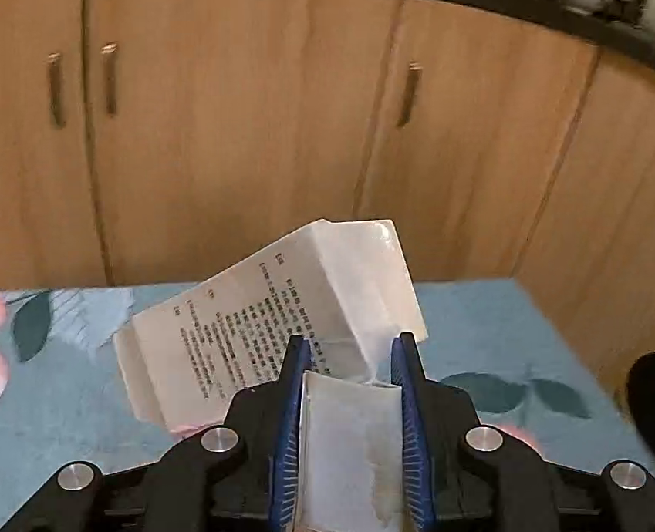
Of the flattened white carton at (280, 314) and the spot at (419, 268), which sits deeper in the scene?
the spot at (419, 268)
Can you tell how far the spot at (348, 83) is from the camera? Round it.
64 cm
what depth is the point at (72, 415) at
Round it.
34 cm
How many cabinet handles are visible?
There are three cabinet handles visible.
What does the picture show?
A black gripper with blue pads holds a creased white carton with printed text over a blue patterned surface, in front of wooden cabinets.
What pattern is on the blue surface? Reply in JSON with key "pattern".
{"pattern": "leaves"}
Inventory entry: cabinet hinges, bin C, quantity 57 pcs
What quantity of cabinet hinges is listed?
57 pcs
